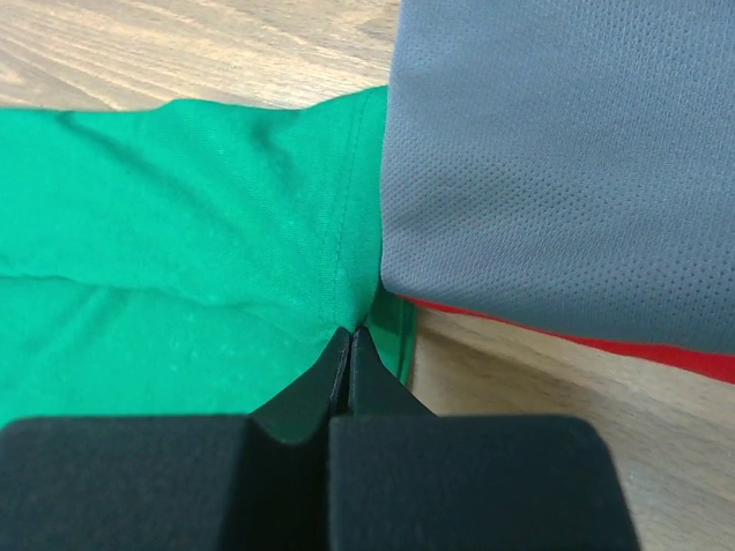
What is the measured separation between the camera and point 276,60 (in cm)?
18.8

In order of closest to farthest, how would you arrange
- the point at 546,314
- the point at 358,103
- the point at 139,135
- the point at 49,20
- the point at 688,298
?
the point at 688,298 < the point at 546,314 < the point at 358,103 < the point at 139,135 < the point at 49,20

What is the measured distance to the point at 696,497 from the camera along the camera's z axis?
13.9 cm

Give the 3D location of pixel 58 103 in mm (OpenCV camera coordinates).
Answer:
(-165, -92, 240)

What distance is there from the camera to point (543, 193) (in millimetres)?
102

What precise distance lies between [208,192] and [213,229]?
0.015 metres

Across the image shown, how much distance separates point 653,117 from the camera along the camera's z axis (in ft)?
0.293

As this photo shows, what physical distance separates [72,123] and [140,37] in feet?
0.182

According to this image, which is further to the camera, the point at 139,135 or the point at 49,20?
the point at 49,20

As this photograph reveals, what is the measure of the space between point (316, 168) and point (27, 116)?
7.15 inches

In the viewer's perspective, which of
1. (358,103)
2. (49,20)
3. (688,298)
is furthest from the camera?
(49,20)

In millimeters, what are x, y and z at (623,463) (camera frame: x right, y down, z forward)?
(84, 62, 146)

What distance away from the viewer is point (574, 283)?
0.327 ft

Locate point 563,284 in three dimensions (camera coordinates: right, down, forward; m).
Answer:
(0.044, 0.002, 0.102)

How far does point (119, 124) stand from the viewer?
0.214m

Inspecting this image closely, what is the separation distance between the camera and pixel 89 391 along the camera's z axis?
23.7 centimetres

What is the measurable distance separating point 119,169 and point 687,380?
240 mm

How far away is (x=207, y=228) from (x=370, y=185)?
0.260ft

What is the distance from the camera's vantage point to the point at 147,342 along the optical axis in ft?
0.721

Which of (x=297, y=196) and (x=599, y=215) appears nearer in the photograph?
(x=599, y=215)

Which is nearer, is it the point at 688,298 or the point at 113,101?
the point at 688,298

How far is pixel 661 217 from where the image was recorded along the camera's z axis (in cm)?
8.8

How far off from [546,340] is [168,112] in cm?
17.9
